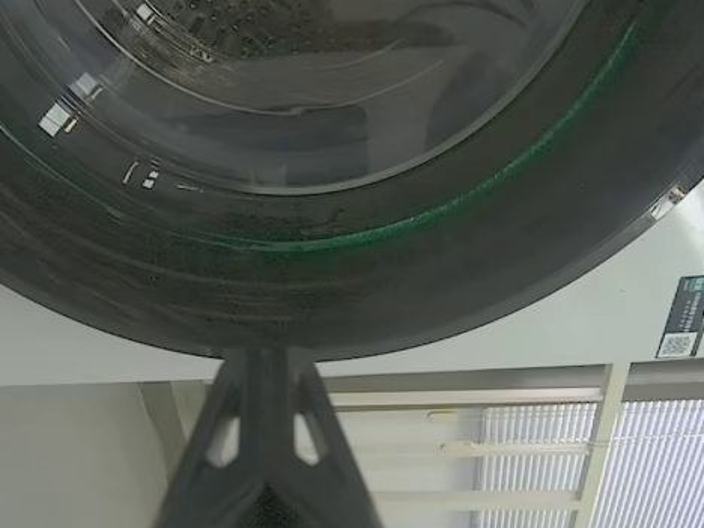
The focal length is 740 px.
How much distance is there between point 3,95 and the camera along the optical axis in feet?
1.17

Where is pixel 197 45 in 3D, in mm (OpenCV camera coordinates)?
(-84, -120, 404)

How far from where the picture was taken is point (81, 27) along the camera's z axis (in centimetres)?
39.1

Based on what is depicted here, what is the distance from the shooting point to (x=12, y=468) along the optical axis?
998 mm

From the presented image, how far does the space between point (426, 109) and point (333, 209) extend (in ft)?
0.24

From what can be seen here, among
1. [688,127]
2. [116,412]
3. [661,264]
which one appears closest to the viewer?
[688,127]

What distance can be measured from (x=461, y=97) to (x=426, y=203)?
6.1 centimetres

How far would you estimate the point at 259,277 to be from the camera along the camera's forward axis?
0.41m

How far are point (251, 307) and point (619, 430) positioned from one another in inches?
66.51

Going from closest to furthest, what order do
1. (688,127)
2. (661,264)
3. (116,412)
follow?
(688,127), (661,264), (116,412)

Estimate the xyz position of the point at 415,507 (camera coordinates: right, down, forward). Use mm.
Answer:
(188, 702, 2091)

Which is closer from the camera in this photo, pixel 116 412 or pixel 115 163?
pixel 115 163

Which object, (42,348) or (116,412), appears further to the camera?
(116,412)

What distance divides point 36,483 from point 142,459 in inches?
20.93

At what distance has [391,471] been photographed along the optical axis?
1996 millimetres

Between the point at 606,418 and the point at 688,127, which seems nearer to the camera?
the point at 688,127

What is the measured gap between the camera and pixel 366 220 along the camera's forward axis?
40.2 centimetres

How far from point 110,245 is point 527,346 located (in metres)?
0.28

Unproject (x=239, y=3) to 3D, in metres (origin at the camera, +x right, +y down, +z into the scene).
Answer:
(-0.059, -0.140, 0.397)

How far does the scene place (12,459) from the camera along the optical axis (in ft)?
3.28

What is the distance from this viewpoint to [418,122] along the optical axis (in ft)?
1.34

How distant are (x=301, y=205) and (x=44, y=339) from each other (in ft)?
0.70

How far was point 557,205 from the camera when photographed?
0.38 metres
